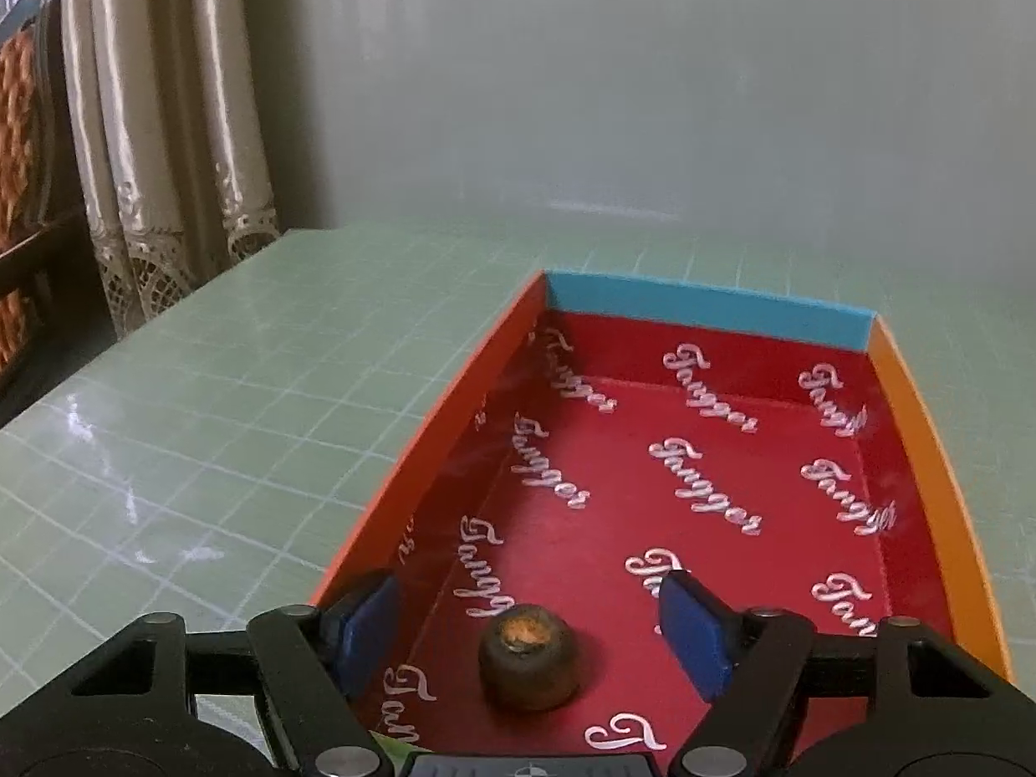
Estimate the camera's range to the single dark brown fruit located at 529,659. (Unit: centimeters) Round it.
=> About 16 cm
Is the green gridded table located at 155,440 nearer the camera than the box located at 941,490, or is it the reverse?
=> The box
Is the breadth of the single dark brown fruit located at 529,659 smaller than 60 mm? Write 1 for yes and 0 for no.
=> 1
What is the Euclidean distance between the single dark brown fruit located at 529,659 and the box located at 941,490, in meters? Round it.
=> About 0.14 m
